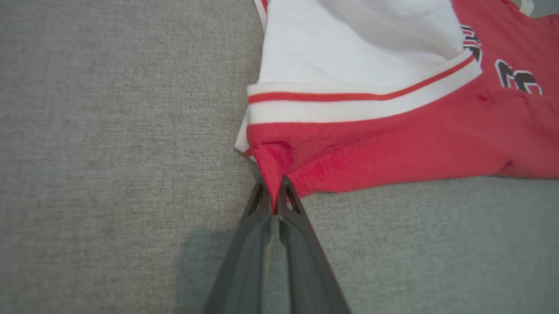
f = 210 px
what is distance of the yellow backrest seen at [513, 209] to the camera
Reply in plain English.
I can't answer that: there isn't a yellow backrest in the photo.
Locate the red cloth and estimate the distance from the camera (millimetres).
[393, 131], 119mm
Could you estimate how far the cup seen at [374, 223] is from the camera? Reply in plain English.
This photo doesn't show any cup.
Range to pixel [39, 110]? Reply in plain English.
Looking through the camera, pixel [39, 110] is about 89mm away.
